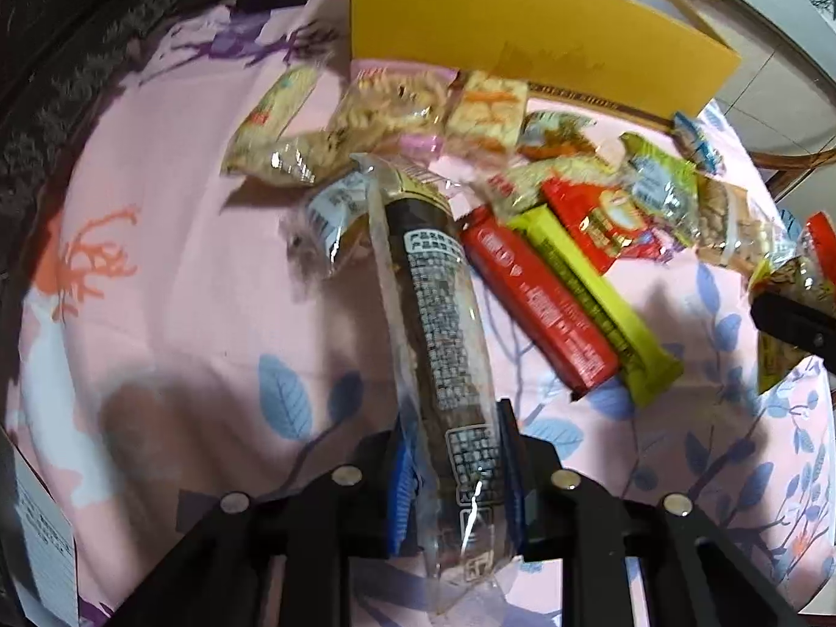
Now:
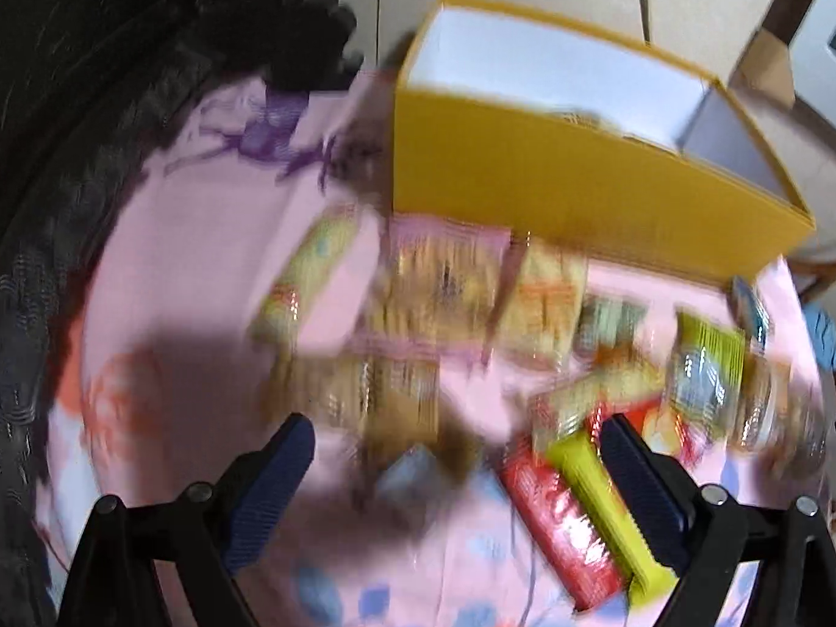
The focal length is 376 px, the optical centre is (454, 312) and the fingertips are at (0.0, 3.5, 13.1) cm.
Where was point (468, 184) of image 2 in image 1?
[417, 24]
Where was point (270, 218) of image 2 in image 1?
[241, 87]
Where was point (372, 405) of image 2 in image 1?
[337, 149]
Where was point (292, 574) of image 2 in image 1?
[254, 374]
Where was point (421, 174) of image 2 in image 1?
[376, 20]
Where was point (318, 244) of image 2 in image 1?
[284, 82]
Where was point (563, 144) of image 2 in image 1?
out of view
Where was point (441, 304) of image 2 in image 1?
[397, 106]
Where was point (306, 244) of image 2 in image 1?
[274, 86]
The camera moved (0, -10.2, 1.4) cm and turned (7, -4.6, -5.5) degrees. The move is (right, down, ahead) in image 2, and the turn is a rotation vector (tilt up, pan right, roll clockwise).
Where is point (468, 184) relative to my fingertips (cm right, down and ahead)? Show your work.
Same point in image 1: (417, 24)
Lens distortion: too large to triangulate
Estimated depth ≈ 21.9 cm
Right of the camera ≈ 0.9 cm
Down from the camera ≈ -7.8 cm
From the fingertips = (right, down, depth) − fingertips = (0.9, -7.8, 21.9) − (0.0, 3.5, 13.1) = (0.9, -11.3, 8.8) cm
If I closed now, would that point be between the fingertips? no
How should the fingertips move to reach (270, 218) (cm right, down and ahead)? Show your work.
Same point in image 1: (241, 87)
Lens distortion: too large to triangulate
Estimated depth ≈ 26.2 cm
Right of the camera ≈ -14.4 cm
Down from the camera ≈ -7.3 cm
From the fingertips = (right, down, depth) − fingertips = (-14.4, -7.3, 26.2) − (0.0, 3.5, 13.1) = (-14.4, -10.8, 13.1) cm
If I closed now, would that point be between the fingertips? no
